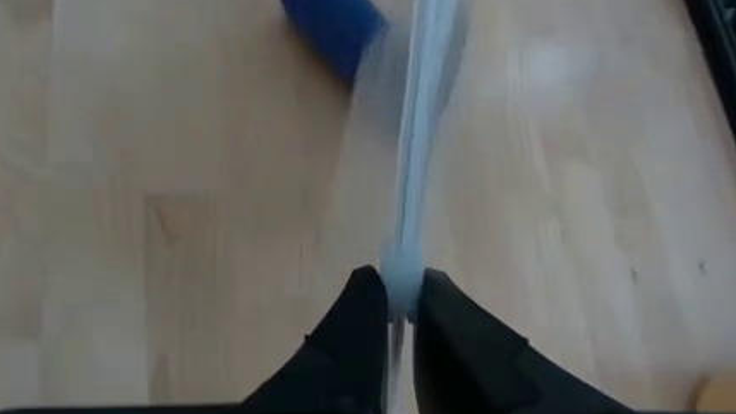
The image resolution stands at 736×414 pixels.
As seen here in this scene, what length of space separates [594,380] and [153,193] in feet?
0.89

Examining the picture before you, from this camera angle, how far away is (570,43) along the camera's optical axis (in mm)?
415

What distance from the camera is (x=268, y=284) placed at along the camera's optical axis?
27.4cm

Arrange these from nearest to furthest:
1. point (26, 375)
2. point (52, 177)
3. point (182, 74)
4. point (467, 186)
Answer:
point (26, 375) < point (52, 177) < point (182, 74) < point (467, 186)

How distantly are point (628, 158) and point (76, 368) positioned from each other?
37.0cm

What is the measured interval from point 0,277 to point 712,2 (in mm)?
573

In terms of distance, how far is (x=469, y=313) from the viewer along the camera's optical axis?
8.4cm

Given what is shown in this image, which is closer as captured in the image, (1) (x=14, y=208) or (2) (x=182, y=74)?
(1) (x=14, y=208)

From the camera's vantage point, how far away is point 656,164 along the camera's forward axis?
41.3cm

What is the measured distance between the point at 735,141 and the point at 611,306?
0.699 ft

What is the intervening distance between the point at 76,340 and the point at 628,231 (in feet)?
1.11

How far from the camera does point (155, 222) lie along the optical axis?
0.26 m

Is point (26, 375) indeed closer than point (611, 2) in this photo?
Yes

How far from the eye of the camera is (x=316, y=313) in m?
0.28

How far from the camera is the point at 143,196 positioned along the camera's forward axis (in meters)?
0.26

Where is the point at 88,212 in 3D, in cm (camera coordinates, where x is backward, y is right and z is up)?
(-25.0, -12.9, -0.2)

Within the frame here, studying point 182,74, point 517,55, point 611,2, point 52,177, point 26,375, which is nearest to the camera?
point 26,375

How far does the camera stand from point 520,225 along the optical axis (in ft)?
1.14

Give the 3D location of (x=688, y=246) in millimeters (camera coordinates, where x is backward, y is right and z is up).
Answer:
(-401, 227, -28)

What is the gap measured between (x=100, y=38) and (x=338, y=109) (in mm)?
131

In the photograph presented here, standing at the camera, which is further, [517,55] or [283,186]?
[517,55]

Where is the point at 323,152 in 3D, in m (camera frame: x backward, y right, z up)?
(-0.308, -0.025, 0.031)

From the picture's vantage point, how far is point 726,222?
1.395ft
